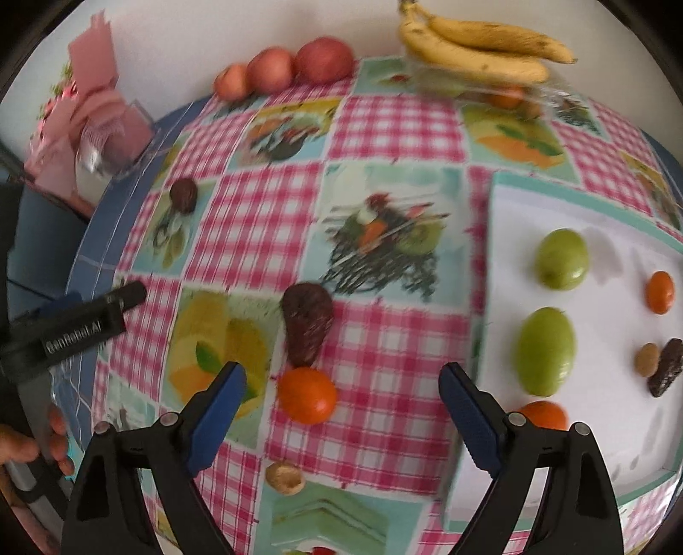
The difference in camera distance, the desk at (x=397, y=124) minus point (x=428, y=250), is 34 mm.
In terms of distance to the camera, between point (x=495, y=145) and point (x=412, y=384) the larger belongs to point (x=495, y=145).
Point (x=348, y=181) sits 197 mm from the camera.
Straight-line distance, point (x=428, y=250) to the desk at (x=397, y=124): 132 mm.
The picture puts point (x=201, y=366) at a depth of 184 mm.
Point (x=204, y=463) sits 63 mm from the camera.
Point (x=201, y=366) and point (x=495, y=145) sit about 311 mm from each other.
